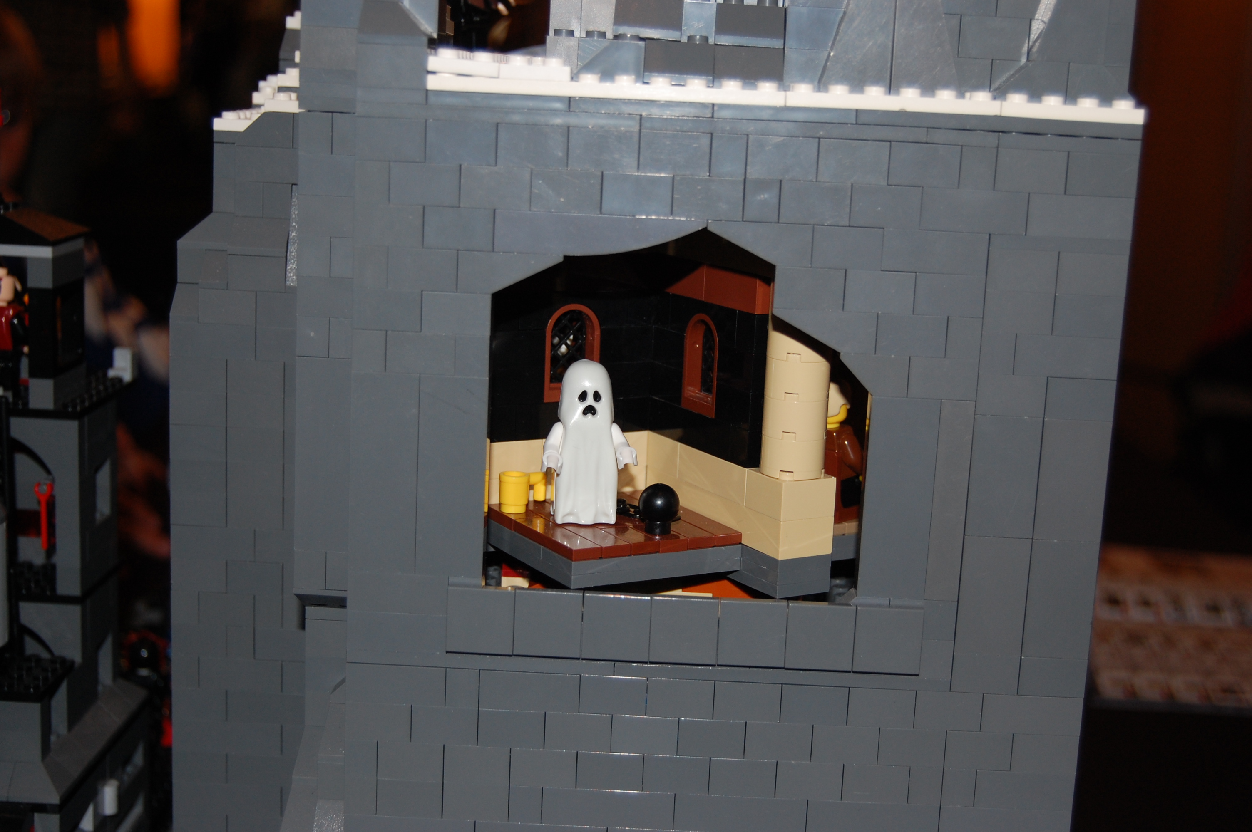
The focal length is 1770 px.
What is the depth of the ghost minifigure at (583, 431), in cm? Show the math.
Edge pixels: (603, 366), (557, 524)
Actual size ≈ 4.1 cm
Apparent size = √((603 − 557)² + (524 − 366)²) = 165 px
Distance = focal length × actual size ÷ apparent size = 1770 × 4.1 ÷ 165 = 44.0 cm
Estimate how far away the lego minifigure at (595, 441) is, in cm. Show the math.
Edge pixels: (604, 367), (560, 524)
Actual size ≈ 4.1 cm
Apparent size = √((604 − 560)² + (524 − 367)²) = 163 px
Distance = focal length × actual size ÷ apparent size = 1770 × 4.1 ÷ 163 = 44.5 cm
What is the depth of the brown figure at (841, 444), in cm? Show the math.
Edge pixels: (843, 381), (843, 522)
Actual size ≈ 3.7 cm
Apparent size = 522 − 381 = 141 px
Distance = focal length × actual size ÷ apparent size = 1770 × 3.7 ÷ 141 = 46.4 cm
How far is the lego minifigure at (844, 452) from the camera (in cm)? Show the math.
Edge pixels: (840, 384), (840, 522)
Actual size ≈ 3.6 cm
Apparent size = 522 − 384 = 138 px
Distance = focal length × actual size ÷ apparent size = 1770 × 3.6 ÷ 138 = 46.2 cm
